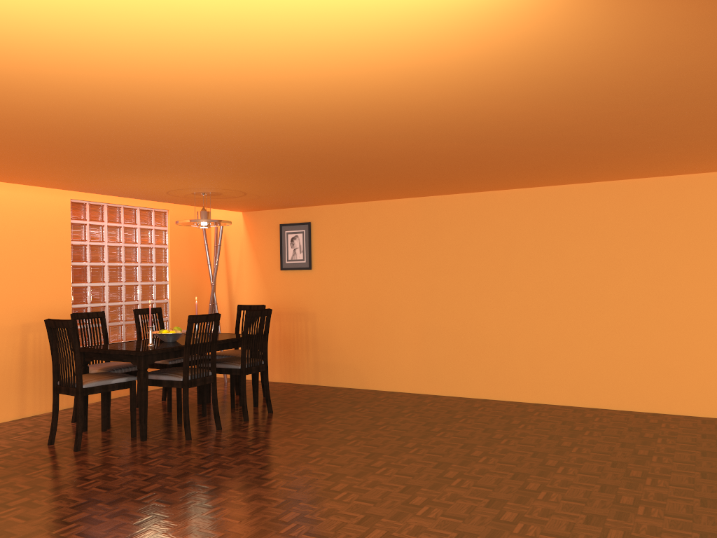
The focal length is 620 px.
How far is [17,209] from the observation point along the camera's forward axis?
15.5ft

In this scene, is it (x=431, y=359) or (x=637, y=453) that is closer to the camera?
(x=637, y=453)

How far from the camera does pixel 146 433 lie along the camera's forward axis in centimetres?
400

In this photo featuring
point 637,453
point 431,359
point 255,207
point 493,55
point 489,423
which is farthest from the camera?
point 255,207

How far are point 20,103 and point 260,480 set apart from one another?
205cm

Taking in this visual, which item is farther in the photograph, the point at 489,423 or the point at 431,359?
the point at 431,359

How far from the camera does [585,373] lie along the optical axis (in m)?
4.75

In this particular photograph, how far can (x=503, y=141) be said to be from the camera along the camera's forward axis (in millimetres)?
3196

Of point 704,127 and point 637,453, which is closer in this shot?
point 704,127

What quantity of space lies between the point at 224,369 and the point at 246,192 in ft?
4.59

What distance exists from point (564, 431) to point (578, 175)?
1.76 meters

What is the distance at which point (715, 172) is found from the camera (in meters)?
4.33

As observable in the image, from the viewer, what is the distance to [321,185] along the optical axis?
4610mm

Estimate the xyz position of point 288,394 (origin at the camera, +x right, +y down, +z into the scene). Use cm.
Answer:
(-62, 111, 551)

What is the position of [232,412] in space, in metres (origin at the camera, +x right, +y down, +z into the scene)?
(-0.97, 1.11, 4.78)

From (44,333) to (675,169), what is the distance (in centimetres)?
481

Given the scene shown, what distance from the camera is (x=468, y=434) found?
13.1ft

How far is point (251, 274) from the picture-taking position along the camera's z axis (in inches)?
249

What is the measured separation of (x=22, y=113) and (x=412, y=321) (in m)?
3.63

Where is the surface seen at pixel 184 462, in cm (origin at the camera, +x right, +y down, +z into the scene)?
(-98, 109, 350)

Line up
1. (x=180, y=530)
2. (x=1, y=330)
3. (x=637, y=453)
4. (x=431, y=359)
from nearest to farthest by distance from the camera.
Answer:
(x=180, y=530), (x=637, y=453), (x=1, y=330), (x=431, y=359)

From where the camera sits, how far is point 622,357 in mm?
4618

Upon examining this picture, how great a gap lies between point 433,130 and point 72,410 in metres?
3.78
